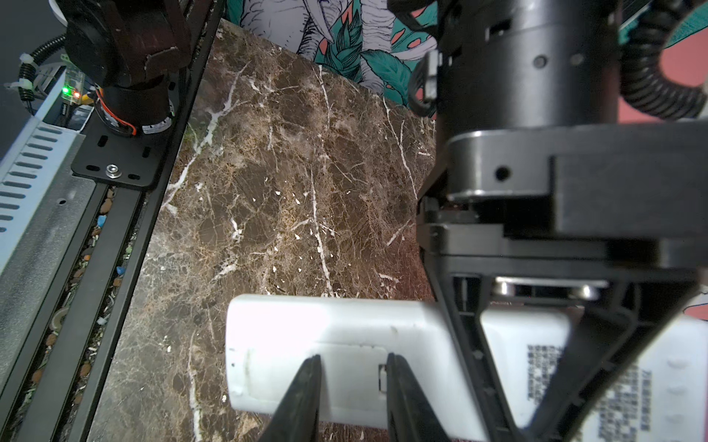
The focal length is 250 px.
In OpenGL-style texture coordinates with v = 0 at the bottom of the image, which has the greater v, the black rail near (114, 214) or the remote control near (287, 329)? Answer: The black rail.
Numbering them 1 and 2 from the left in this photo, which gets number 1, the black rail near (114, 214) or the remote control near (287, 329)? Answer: The black rail.
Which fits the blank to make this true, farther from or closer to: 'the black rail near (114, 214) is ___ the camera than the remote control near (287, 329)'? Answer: Farther from.
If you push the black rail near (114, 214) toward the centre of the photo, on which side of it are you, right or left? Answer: Left.
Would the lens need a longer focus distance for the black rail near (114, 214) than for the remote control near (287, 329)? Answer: Yes.
